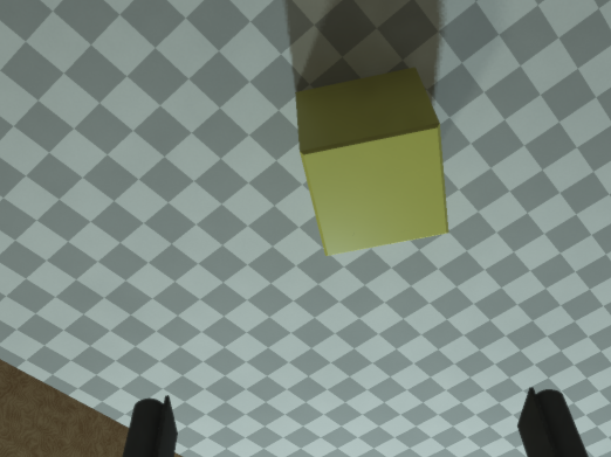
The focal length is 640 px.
The distance from the gripper fingertips to the block at [372, 161] is what? Use inches. Format: JSON -> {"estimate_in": 3.0}
In this picture, how far from the camera is the surface at [148, 240]? Use inches. Format: JSON -> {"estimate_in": 10.1}
Before grasping the surface at [91, 145], should you move the gripper right? Format: JSON -> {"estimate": false}
To center the gripper on the surface at [148, 240], go left or right? Format: JSON -> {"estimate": "left"}
Measured only along the gripper's pointing direction, how far away from the fingertips is the surface at [91, 145]? Use inches. Format: JSON -> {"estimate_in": 4.4}
